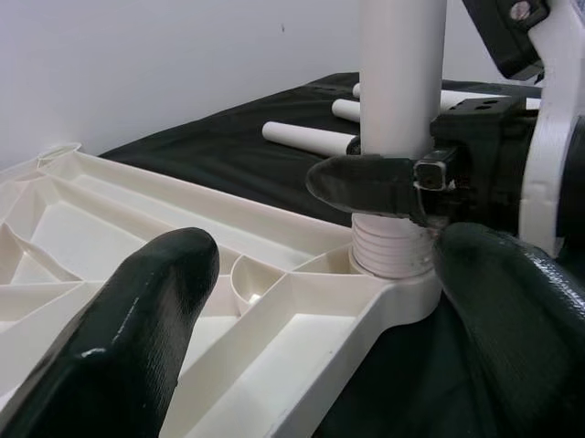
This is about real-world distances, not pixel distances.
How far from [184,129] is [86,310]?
0.56 metres

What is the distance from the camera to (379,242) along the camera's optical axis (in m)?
0.18

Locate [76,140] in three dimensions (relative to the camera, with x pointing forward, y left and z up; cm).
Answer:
(51.0, 30.3, 10.9)

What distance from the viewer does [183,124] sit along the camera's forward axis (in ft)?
1.99

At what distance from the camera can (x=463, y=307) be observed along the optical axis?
0.09 meters

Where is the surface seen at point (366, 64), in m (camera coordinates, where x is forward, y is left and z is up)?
(0.150, -0.030, 0.064)

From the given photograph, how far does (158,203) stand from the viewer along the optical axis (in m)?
0.34

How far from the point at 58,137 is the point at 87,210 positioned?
213mm

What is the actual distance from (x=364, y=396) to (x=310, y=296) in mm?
56

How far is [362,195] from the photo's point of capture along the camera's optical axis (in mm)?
156

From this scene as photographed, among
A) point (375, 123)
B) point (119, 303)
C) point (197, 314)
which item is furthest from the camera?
point (375, 123)

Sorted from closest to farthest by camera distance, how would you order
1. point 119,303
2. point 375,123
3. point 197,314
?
point 119,303 → point 197,314 → point 375,123

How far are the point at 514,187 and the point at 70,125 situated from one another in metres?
0.55

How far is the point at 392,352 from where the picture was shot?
0.625 feet

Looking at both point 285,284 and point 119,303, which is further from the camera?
point 285,284

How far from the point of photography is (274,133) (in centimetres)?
44.4

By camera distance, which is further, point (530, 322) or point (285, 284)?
point (285, 284)

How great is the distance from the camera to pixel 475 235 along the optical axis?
8.7cm

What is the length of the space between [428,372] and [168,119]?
1.791 ft

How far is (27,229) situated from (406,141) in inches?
13.62

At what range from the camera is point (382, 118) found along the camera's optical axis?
15.3 cm

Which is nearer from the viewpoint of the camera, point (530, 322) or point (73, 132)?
point (530, 322)

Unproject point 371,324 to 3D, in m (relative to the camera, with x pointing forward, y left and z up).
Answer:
(0.182, -0.038, -0.052)
